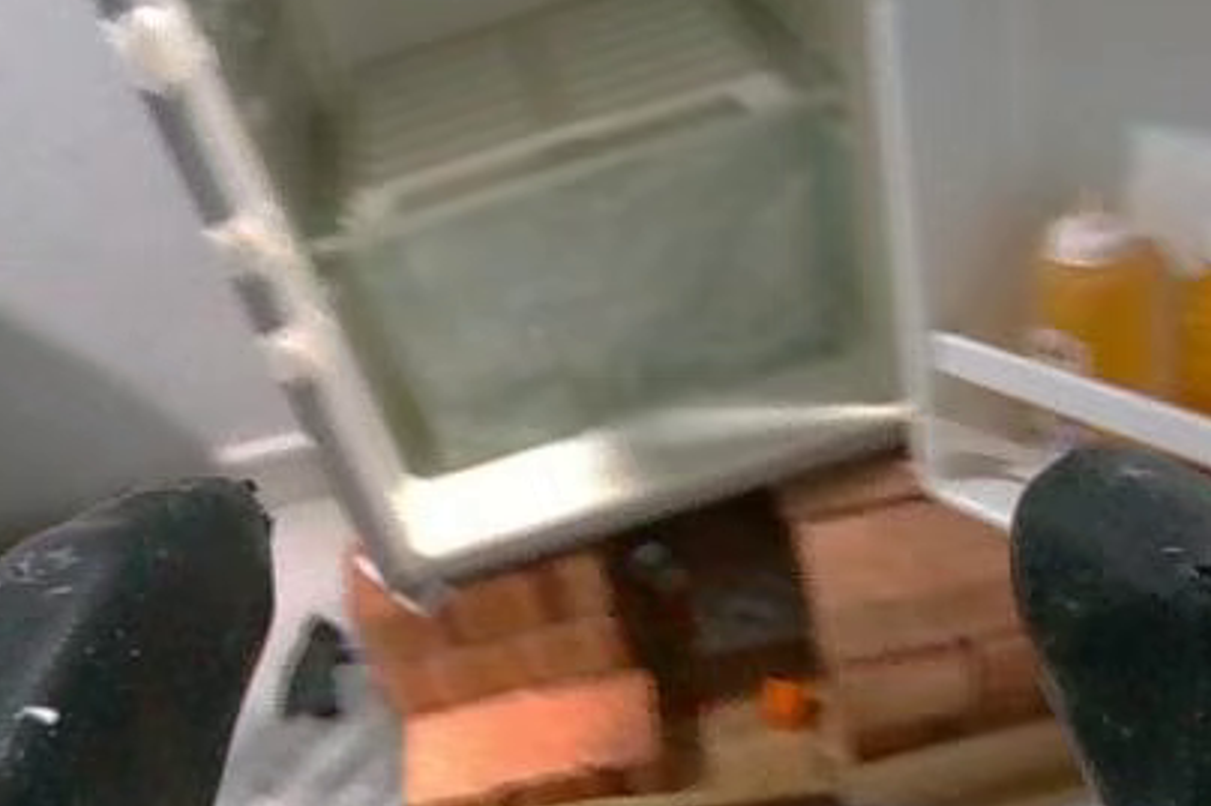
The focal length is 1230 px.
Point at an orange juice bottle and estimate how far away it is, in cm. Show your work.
Pixel: (1098, 271)
Endpoints: (1100, 211), (1100, 379)
Size in pixels = 379 - 211 = 168 px
Real size: about 8.7 cm
Depth = focal length * real size / size in pixels = 1230 * 8.7 / 168 = 63.7 cm
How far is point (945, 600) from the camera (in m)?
0.83
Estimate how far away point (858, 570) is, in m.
0.85
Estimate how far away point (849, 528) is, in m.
0.89
